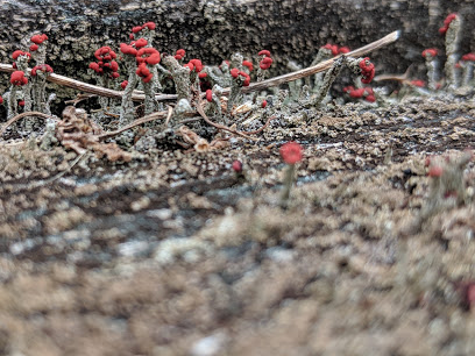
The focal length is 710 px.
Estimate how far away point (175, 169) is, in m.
0.078
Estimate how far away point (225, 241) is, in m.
0.067
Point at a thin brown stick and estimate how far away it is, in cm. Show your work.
Position in the image: (316, 68)
Edges: (220, 93), (399, 35)
Size in pixels = √((399 - 220)² + (93 - 35)²) = 188 px
Physical size ≈ 2.5 cm
Distance from the camera = focal length · physical size / size in pixels = 710 · 2.5 / 188 = 9.4 cm
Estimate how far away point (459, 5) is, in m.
0.109
